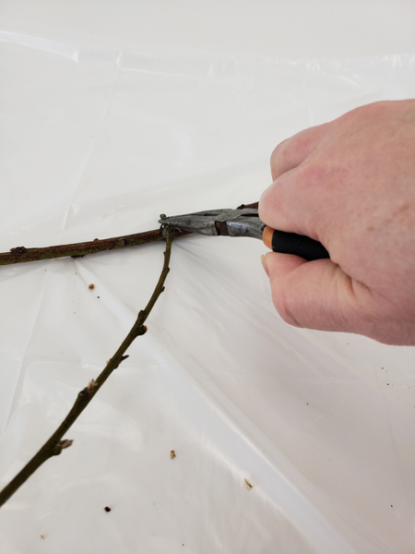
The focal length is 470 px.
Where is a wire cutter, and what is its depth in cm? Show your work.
Location: (245, 228)
Edges: (160, 219), (326, 250)
Size in the image = √((326 − 160)² + (250 − 219)²) = 169 px
Real size ≈ 10.5 cm
Distance from the camera = focal length × real size / size in the image = 470 × 10.5 / 169 = 29.2 cm
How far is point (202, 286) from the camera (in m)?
0.34
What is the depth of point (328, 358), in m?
0.32
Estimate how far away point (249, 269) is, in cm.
35.4
